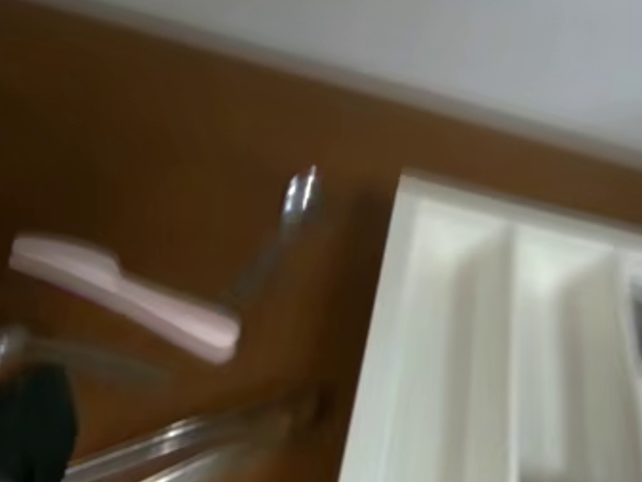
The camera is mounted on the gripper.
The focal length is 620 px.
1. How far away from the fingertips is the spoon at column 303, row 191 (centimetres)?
About 44.0cm.
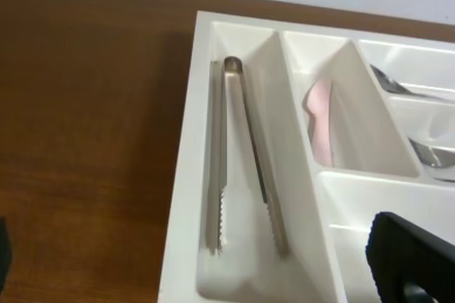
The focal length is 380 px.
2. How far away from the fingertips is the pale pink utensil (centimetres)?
About 33.3cm.
